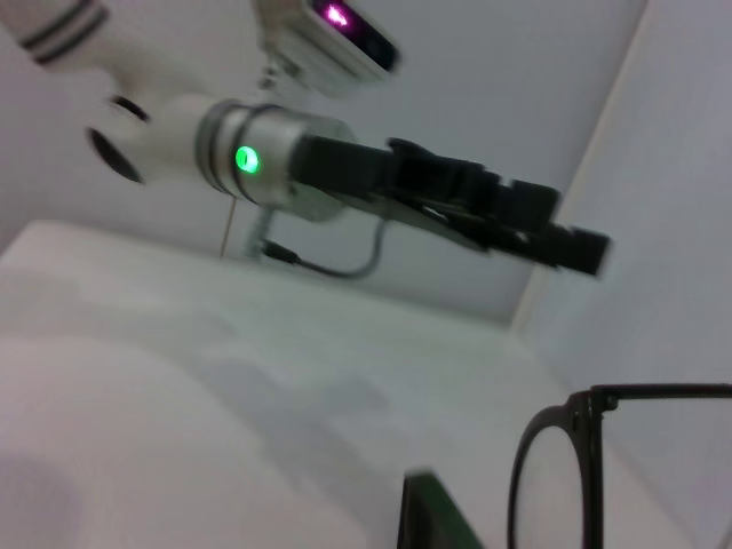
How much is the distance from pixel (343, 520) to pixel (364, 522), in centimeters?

Around 1.4 cm.

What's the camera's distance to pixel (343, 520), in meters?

Its depth is about 0.440 m.

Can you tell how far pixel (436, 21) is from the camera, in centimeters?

Roughly 73.2 cm from the viewpoint.

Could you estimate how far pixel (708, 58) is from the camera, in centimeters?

Somewhere near 64.9 cm.

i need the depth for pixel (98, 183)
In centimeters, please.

Close to 73.0 cm.

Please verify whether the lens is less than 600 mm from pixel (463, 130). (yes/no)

no

